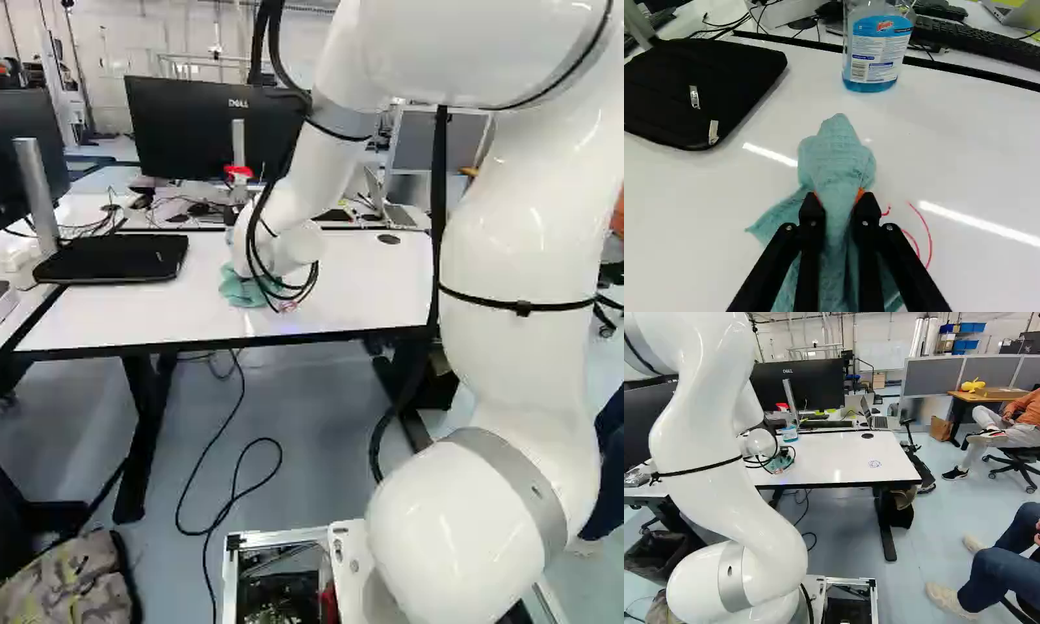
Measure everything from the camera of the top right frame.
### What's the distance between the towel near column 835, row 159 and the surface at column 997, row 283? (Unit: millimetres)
About 218 millimeters.

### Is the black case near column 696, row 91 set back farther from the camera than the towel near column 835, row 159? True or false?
True.

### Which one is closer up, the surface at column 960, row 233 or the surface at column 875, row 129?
The surface at column 960, row 233.

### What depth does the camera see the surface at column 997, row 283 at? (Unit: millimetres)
About 157 millimeters.

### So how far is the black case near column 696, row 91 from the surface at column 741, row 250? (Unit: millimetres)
About 254 millimeters.

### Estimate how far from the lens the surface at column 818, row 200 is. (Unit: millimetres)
About 151 millimeters.

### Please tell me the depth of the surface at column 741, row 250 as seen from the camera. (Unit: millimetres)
About 174 millimeters.

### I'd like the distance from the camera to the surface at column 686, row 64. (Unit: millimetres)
About 261 millimeters.

